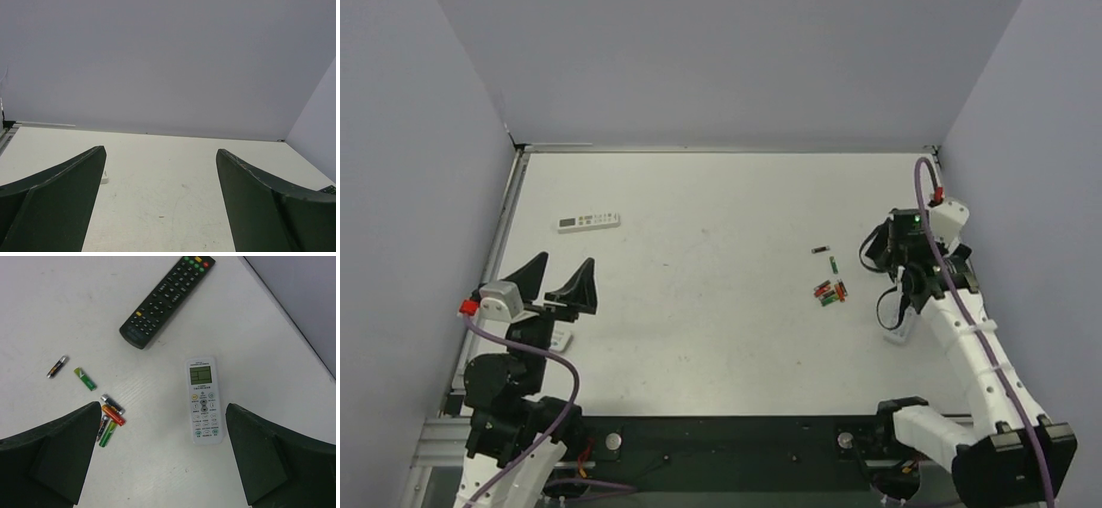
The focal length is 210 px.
Query: What lateral offset do the fingertips have to make up to be aligned with the batteries seen at [113, 415] (centimeters)? Just the number. Count right as positive.
Result: -7.9
Query: Guess how far the batteries seen at [113, 415] is from the lens. In centimeters, please. Just the number.
Result: 31.7
